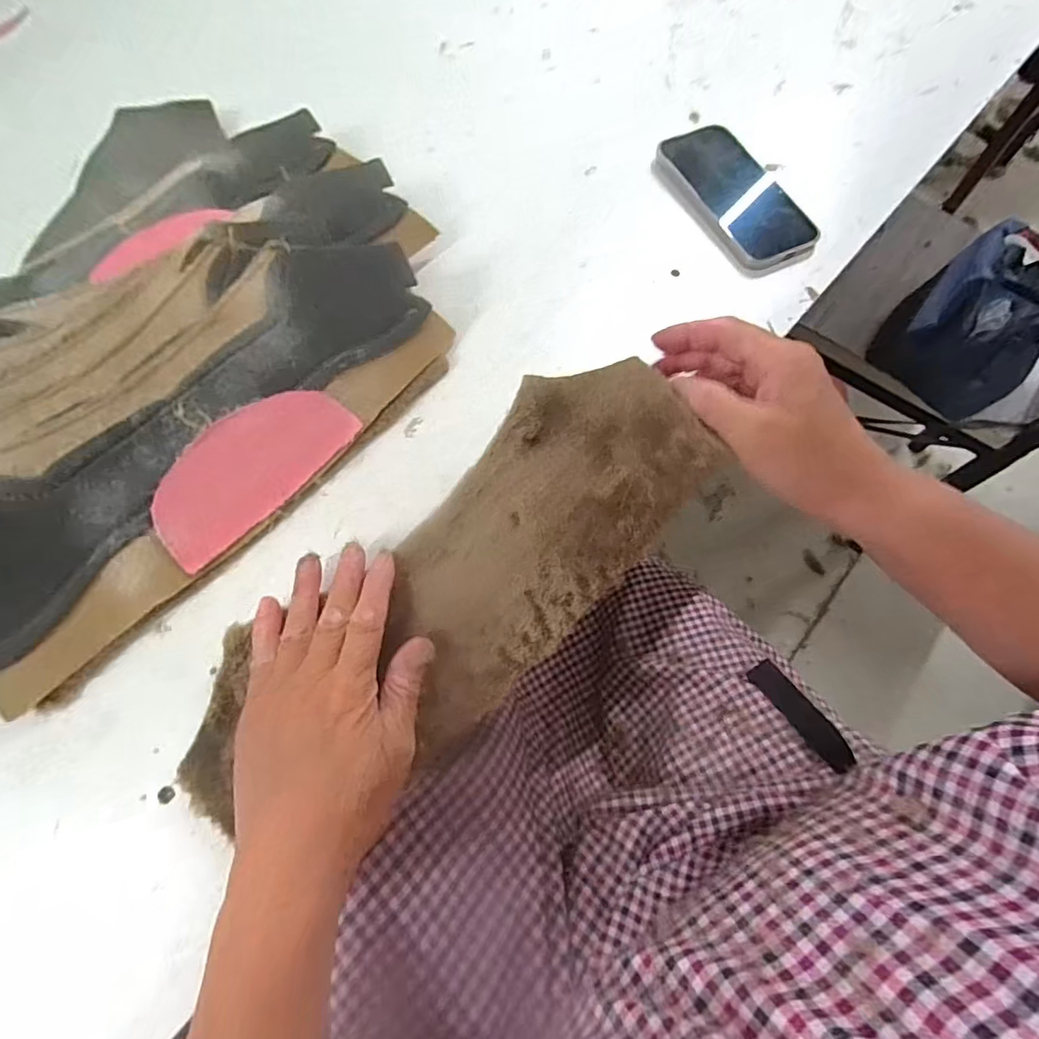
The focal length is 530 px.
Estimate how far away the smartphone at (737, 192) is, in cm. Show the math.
Edge pixels: (676, 136), (792, 264)
Actual size across the view ≈ 15.1 cm
Apparent size = √((792 - 676)² + (264 - 136)²) = 173 px
Depth = focal length · actual size / apparent size = 530 · 15.1 / 173 = 46.3 cm
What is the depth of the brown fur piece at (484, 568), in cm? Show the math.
Edge pixels: (193, 807), (679, 398)
Actual size across the view ≈ 36.6 cm
Apparent size = √((679 - 193)² + (807 - 398)²) = 635 px
Depth = focal length · actual size / apparent size = 530 · 36.6 / 635 = 30.5 cm
